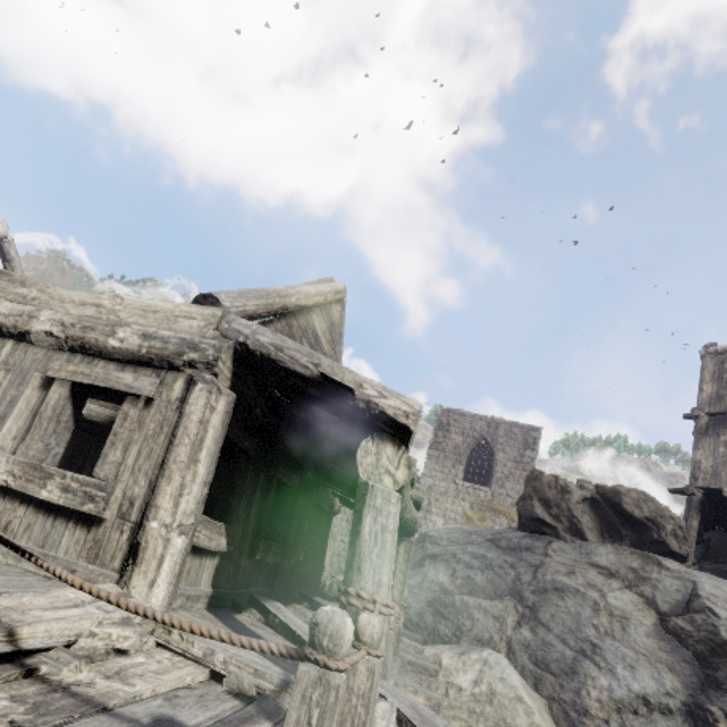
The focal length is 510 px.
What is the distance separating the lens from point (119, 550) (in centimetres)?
460

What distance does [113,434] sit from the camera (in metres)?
5.05

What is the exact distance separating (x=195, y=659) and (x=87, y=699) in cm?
141

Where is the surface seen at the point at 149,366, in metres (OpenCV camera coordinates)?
(-2.38, 0.04, 5.46)

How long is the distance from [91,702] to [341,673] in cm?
169

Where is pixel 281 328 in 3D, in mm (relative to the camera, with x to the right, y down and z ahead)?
(-1329, -545, 7952)

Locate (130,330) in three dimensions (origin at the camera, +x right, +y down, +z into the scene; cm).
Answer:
(-265, -37, 557)

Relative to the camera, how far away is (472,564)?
51.8 feet

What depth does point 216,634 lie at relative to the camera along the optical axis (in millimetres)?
2252

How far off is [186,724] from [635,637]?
11.9 meters

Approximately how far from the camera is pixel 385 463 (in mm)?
4954

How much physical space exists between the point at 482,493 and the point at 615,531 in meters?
15.0

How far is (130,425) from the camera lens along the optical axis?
5.06m

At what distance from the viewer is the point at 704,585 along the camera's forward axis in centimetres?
1201

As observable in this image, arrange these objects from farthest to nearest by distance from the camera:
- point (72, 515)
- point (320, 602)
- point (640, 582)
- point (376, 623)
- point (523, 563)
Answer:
1. point (523, 563)
2. point (640, 582)
3. point (320, 602)
4. point (72, 515)
5. point (376, 623)

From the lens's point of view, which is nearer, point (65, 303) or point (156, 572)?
point (156, 572)

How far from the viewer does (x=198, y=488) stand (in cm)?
480

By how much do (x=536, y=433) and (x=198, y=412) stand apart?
28220 mm

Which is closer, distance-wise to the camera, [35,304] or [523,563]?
[35,304]

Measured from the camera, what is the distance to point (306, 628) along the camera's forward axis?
6424mm

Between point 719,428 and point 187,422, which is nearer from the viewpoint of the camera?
point 187,422

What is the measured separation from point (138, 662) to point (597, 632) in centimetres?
1168

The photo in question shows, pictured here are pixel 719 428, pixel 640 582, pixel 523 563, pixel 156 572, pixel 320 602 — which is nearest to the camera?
pixel 156 572
